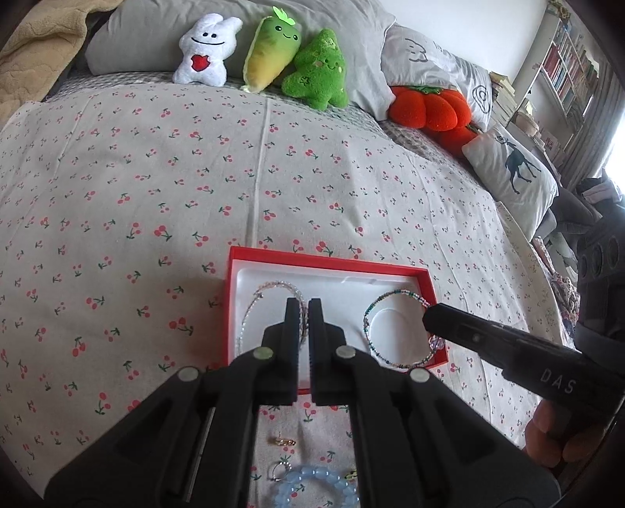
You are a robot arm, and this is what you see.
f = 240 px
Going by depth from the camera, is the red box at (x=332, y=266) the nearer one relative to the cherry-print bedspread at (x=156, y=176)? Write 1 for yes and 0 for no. 1
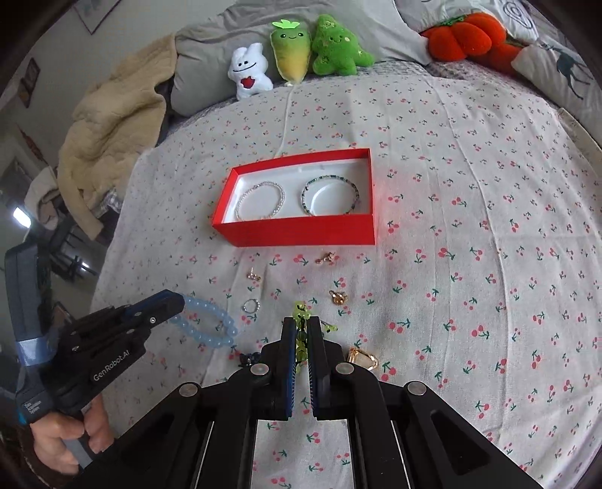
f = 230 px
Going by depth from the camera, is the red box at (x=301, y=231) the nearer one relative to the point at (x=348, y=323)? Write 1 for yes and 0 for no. 0
